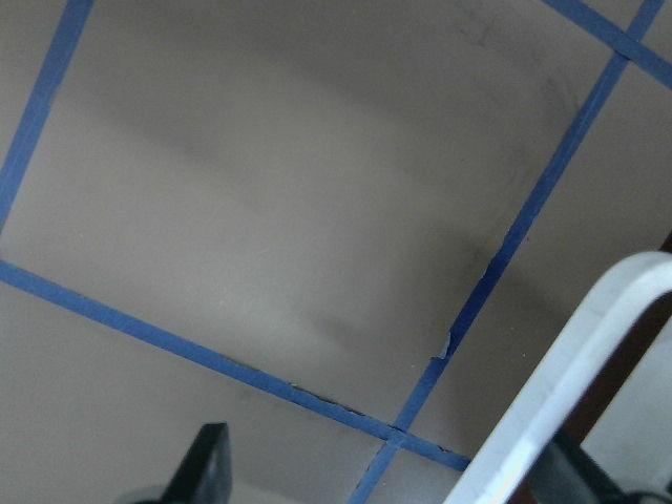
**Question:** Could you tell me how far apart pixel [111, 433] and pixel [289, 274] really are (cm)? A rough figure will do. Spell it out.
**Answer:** thirteen centimetres

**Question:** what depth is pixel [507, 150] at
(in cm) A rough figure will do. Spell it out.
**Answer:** twenty-five centimetres

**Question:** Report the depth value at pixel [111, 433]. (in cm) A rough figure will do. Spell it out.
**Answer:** twenty-seven centimetres

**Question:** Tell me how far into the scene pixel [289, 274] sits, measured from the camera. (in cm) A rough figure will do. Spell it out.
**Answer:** twenty-six centimetres

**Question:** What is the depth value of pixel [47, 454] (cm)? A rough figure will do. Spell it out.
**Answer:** twenty-seven centimetres

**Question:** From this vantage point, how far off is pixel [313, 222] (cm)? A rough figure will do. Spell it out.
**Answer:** twenty-five centimetres

